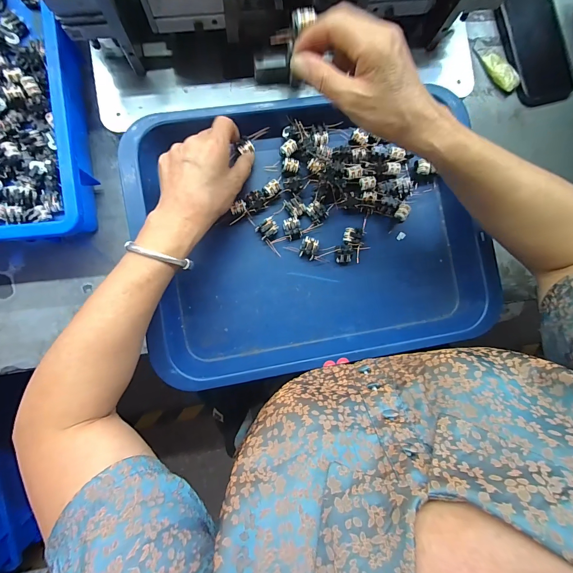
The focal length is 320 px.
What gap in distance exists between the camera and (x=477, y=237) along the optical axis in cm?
36.1

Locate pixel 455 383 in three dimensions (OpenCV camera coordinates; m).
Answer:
(0.123, 0.071, 0.232)

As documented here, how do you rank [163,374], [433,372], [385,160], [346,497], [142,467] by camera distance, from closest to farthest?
[346,497] → [142,467] → [433,372] → [163,374] → [385,160]

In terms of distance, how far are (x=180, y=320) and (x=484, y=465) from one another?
0.301 meters

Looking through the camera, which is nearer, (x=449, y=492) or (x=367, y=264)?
(x=449, y=492)

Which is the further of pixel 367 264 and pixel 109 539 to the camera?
pixel 367 264

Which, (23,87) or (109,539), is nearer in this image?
(109,539)

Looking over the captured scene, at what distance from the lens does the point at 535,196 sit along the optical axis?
26.4cm

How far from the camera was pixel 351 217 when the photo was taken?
1.237 feet

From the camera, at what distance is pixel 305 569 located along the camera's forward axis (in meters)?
0.172

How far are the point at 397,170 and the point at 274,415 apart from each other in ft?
0.978

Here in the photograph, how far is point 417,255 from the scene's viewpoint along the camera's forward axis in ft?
1.295

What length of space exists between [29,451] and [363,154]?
419 millimetres

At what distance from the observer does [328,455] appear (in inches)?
8.42

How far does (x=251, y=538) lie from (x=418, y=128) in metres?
0.304

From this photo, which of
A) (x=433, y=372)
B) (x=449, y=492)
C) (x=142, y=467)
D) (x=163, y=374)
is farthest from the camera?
(x=163, y=374)

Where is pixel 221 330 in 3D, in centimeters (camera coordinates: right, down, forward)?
(-7.5, 5.1, 36.5)

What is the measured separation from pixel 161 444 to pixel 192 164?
1116mm

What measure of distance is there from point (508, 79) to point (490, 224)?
0.924 ft

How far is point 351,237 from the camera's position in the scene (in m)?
0.368

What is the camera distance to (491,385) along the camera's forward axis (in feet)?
0.734

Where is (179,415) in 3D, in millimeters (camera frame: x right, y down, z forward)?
(-386, 468, 1147)

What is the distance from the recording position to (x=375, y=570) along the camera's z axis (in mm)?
158
